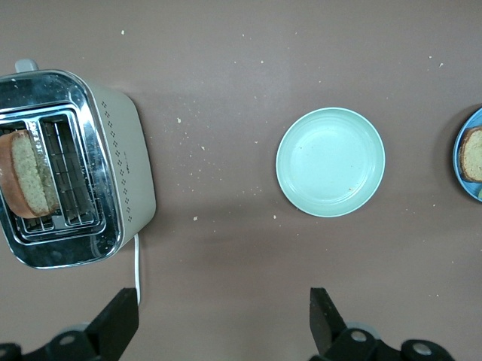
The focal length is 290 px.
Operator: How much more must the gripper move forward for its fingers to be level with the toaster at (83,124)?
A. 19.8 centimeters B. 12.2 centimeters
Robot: A
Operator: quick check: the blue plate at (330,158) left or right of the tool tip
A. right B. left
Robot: A
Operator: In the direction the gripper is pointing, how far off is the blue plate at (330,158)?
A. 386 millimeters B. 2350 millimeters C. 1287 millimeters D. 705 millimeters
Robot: A
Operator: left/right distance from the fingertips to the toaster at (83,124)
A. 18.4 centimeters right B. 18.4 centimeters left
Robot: B
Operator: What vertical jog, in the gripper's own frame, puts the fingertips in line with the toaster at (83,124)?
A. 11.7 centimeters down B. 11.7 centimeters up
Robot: B
